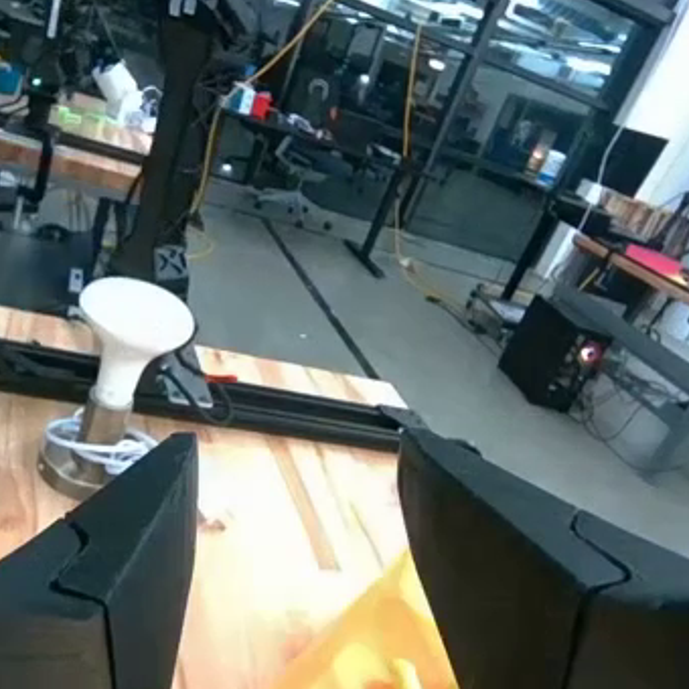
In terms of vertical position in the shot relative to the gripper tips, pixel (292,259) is further up.
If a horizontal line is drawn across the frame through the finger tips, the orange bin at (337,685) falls below it.
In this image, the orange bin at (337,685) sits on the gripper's right.
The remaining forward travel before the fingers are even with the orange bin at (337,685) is 26.3cm.
